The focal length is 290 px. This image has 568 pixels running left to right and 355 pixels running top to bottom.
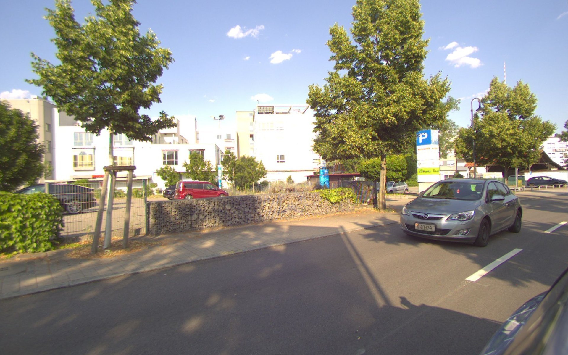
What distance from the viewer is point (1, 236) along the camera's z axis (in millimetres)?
5277

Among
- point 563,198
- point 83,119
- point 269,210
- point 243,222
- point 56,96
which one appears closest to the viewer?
point 56,96

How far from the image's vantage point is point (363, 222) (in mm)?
9218

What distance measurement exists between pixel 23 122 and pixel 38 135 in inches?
40.1

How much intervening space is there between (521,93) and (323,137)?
17090mm

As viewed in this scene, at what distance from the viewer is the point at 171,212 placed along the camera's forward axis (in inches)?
291

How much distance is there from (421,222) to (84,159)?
60915mm

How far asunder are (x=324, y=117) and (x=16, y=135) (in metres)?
17.5

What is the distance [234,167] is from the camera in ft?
145

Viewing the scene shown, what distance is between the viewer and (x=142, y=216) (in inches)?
293

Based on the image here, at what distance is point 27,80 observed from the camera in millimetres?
4788

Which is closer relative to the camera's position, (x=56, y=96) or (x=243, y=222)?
(x=56, y=96)

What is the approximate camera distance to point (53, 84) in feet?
16.8

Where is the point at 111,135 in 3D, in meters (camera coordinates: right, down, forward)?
(-3.42, -0.74, 5.94)

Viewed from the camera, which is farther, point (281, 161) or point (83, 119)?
point (281, 161)

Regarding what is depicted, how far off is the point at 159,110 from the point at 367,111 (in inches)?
341

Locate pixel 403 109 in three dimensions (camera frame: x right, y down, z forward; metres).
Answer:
(4.34, -2.20, 10.37)

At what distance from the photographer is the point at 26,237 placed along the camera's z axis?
549 cm

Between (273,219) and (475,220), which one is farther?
(273,219)

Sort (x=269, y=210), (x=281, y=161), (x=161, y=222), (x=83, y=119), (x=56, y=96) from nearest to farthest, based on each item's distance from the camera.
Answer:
(x=56, y=96) → (x=83, y=119) → (x=161, y=222) → (x=269, y=210) → (x=281, y=161)

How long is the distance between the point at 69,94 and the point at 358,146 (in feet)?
27.7

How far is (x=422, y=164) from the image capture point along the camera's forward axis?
20661 mm

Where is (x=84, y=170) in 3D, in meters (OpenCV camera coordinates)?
(-35.24, -0.56, 52.80)
